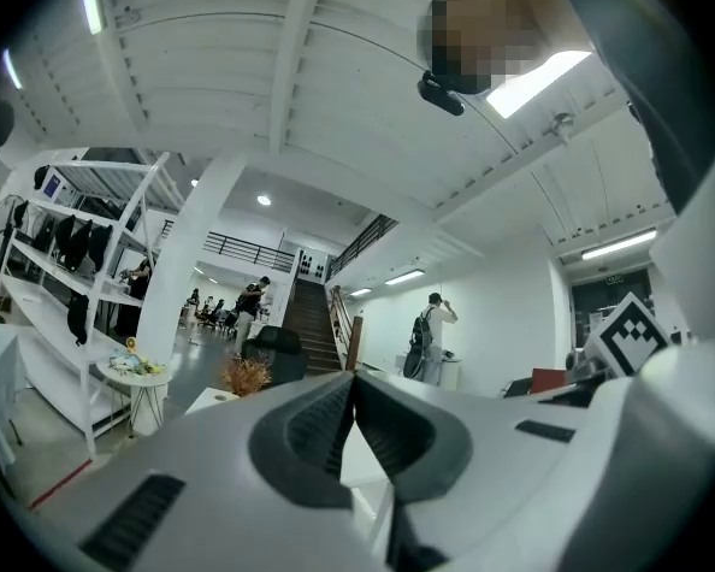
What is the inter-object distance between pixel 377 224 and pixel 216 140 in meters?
3.403

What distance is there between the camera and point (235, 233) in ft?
18.393

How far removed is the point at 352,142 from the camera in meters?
1.433

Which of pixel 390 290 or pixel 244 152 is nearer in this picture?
pixel 244 152

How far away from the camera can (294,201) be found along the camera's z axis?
5.828 metres

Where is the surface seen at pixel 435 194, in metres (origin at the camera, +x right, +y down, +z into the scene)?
(0.894, -1.047, 1.876)

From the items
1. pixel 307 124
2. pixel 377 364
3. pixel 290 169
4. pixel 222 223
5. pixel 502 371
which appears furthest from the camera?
pixel 222 223

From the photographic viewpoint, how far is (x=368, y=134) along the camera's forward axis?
1.332 metres

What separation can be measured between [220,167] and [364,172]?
4.610 feet

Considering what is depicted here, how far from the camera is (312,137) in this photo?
141.2 centimetres

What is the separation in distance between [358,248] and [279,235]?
11.655ft

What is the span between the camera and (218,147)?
4.025 ft

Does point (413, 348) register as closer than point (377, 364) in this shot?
Yes

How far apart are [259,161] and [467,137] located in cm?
190.6

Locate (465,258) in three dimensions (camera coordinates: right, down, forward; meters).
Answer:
(1.900, -0.486, 2.941)

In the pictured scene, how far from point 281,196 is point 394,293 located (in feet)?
16.197

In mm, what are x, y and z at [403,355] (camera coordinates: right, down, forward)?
(776, 1165, 2885)

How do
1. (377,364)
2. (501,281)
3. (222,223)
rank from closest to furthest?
(501,281) → (377,364) → (222,223)

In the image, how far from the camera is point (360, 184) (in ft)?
5.886

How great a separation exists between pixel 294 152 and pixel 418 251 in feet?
8.021

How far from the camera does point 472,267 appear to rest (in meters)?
2.775

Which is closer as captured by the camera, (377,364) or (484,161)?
(484,161)

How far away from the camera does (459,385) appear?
7.887 feet
